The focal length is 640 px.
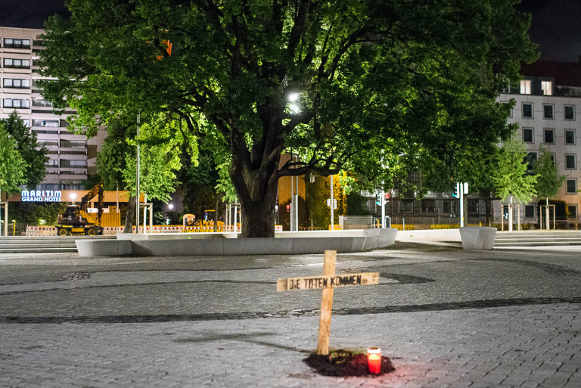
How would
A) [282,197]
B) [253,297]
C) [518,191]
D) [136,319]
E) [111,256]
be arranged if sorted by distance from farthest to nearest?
[282,197], [518,191], [111,256], [253,297], [136,319]

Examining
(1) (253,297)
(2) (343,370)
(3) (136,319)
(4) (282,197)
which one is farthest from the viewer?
(4) (282,197)

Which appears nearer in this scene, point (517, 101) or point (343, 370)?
point (343, 370)

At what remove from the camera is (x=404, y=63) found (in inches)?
874

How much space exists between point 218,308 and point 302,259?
39.0 ft

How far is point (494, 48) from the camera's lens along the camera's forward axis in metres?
23.1

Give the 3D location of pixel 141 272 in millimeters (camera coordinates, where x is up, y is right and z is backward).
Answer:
(-2165, -4091, -17341)

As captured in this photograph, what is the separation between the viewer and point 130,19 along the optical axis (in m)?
21.6

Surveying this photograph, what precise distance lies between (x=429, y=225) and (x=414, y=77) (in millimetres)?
41332

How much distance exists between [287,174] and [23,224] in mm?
45017

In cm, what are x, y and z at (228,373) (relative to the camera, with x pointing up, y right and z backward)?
(-165, -57, -580)

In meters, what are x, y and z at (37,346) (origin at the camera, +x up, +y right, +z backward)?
(-1.74, -2.90, -7.16)

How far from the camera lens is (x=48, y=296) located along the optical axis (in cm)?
1193

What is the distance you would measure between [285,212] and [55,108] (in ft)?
110

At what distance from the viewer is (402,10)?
2037cm

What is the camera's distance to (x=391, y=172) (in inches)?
1024

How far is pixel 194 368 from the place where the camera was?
599cm

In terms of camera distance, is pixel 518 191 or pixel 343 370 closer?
pixel 343 370

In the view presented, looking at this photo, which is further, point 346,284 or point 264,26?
point 264,26

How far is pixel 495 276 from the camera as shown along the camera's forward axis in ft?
51.1

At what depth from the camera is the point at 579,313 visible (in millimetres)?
9527

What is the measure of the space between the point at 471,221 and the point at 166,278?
183ft

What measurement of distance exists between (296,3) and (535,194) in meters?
35.3
